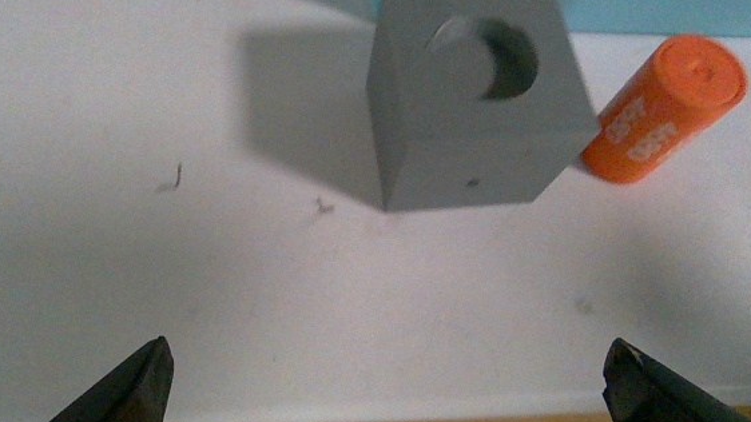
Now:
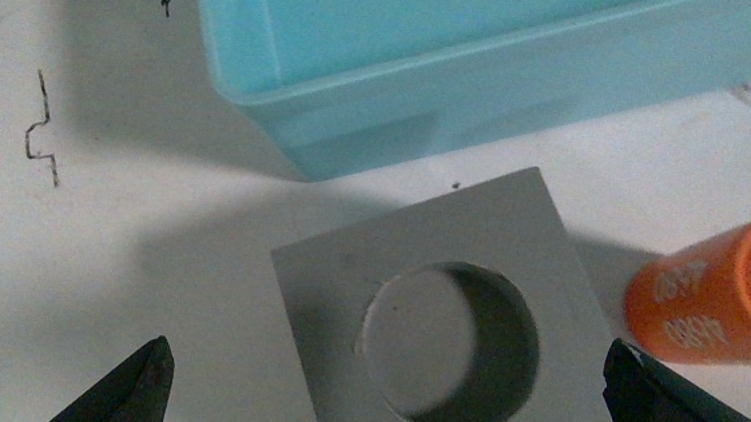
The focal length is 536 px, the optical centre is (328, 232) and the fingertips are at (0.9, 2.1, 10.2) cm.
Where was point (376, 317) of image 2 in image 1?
[440, 40]
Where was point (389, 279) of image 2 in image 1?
[452, 17]
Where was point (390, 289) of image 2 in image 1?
[452, 26]
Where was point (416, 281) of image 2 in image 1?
[465, 40]
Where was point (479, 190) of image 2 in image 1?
out of view
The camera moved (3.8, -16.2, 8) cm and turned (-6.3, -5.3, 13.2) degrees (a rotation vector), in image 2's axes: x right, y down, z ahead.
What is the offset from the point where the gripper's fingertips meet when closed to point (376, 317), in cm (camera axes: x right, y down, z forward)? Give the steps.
In image 1: (440, 40)
Lens distortion: small
With the camera's turn undone = (440, 40) rotated by (6.3, 5.3, -13.2) degrees = (442, -62)
Shift in y = -62 - 317 = -379 px
Pixels from centre = -62 - 232 = -294 px
Depth = (focal length · move down - pixels from centre · move ahead) / shift = (536 · (-16.2) - (-294) · 8) / (-379) = (-8683.2 - (-2352)) / (-379) = -6331.2 / (-379) = 16.7 cm
Right of the camera = (x - centre x) · depth / focal length = (376 - 328) · 16.7 / 536 = 1.5 cm
Down from the camera = (y - centre y) · depth / focal length = (317 - 232) · 16.7 / 536 = 2.6 cm
From the fingertips = (right, down, depth) - fingertips = (1.5, 2.6, 16.7) - (0.9, 2.1, 10.2) = (0.6, 0.5, 6.5) cm
Between the fingers? no
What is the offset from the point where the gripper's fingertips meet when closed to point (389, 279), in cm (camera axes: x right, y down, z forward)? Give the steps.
In image 1: (452, 17)
Lens distortion: small
With the camera's turn undone = (452, 17) rotated by (6.3, 5.3, -13.2) degrees = (449, -91)
Shift in y = -91 - 279 = -370 px
Pixels from centre = -91 - 232 = -323 px
Depth = (focal length · move down - pixels from centre · move ahead) / shift = (536 · (-16.2) - (-323) · 8) / (-370) = (-8683.2 - (-2584)) / (-370) = -6099.2 / (-370) = 16.5 cm
Right of the camera = (x - centre x) · depth / focal length = (389 - 328) · 16.5 / 536 = 1.9 cm
Down from the camera = (y - centre y) · depth / focal length = (279 - 232) · 16.5 / 536 = 1.4 cm
From the fingertips = (right, down, depth) - fingertips = (1.9, 1.4, 16.5) - (0.9, 2.1, 10.2) = (1.0, -0.7, 6.3) cm
Between the fingers? no
